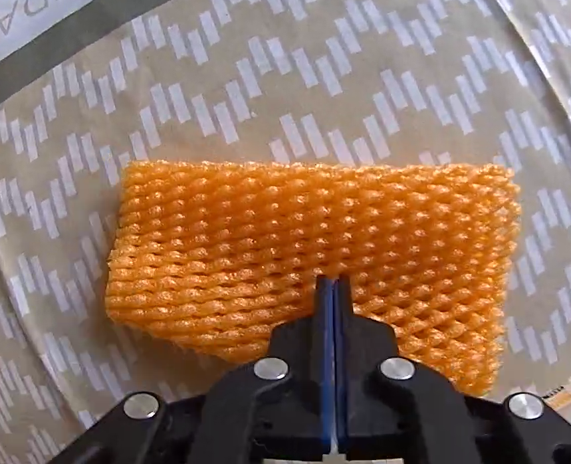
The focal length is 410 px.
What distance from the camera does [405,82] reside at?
142 millimetres

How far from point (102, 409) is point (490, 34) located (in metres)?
0.227

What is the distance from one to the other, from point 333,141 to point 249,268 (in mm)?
55

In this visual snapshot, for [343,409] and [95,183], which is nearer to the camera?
[343,409]

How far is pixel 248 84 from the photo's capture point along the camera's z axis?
145 millimetres

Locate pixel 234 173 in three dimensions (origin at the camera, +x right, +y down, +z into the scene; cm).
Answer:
(-1.6, -1.8, 12.6)

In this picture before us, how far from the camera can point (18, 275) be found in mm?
151

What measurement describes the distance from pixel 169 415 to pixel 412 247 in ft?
0.268

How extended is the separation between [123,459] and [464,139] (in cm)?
14.7

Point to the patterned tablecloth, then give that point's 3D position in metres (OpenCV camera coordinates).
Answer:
[399, 31], at (0.044, -0.078, 0.142)

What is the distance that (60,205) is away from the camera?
0.150 metres

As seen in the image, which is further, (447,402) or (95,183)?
(95,183)

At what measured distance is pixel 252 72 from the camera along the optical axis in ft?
0.477

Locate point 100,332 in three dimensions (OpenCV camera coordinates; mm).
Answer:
(-75, 41, 149)

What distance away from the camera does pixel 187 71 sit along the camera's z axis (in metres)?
0.147

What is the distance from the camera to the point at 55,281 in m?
0.150

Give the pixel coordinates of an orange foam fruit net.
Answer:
(314,246)

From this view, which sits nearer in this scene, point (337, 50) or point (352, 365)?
point (352, 365)

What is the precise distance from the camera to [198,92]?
0.480 feet
